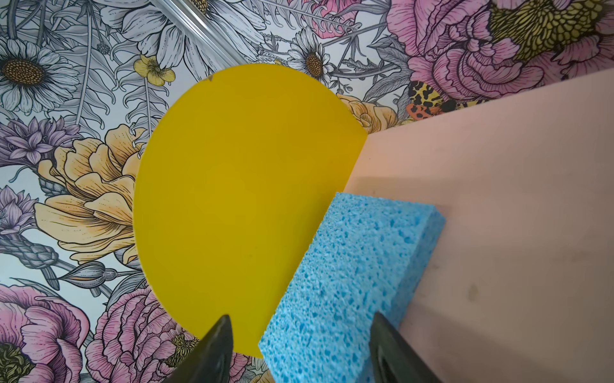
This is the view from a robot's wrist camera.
To touch the sponge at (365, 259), the robot must shift its gripper 3.8 centimetres to the right, 0.6 centimetres up and 3.3 centimetres forward.
